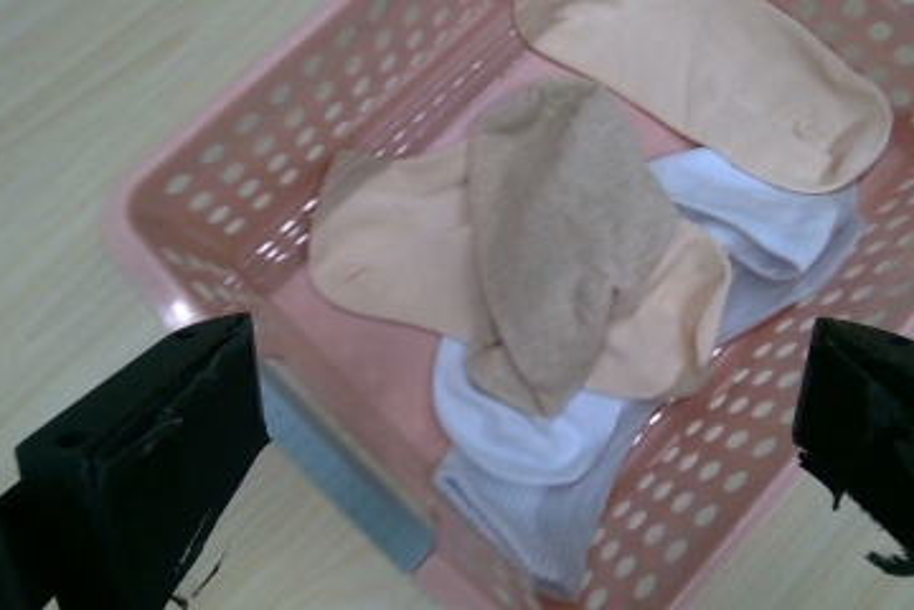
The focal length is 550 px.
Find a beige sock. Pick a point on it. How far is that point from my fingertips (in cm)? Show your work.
Where the fingertips would meet: pixel (524, 341), depth ≈ 11.4 cm
Beige sock: pixel (572, 209), depth ≈ 21.6 cm
Forward = object depth - fingertip depth = 21.6 - 11.4 = 10.2 cm
Right of the fingertips ≈ 2.8 cm
Down from the fingertips ≈ -4.5 cm
Straight-line distance = √(forward² + right² + down²) = √(10.2² + 2.8² + (-4.5)²) = 11.5 cm
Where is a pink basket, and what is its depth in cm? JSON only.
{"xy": [377, 82], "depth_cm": 22.8}
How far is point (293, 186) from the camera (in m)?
0.24
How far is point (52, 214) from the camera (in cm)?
24.6
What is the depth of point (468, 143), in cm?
24.9
